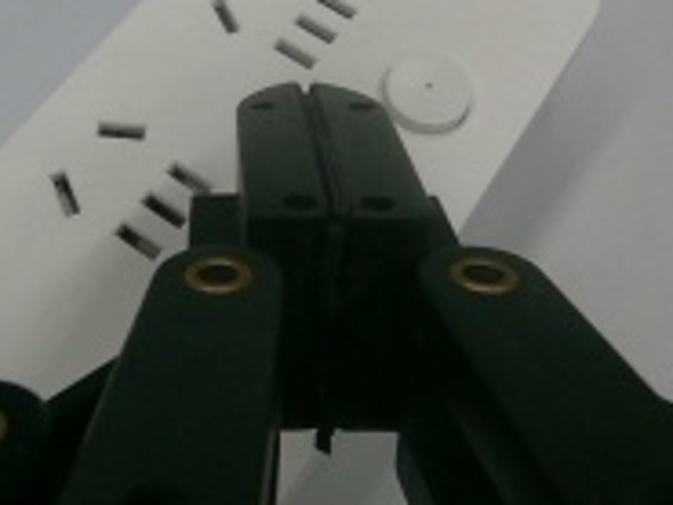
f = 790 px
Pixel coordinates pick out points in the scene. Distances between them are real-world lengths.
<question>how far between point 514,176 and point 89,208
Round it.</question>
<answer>9 cm</answer>
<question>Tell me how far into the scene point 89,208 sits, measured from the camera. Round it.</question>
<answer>12 cm</answer>
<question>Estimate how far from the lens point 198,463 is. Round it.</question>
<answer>6 cm</answer>
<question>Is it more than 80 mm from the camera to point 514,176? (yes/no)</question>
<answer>Yes</answer>
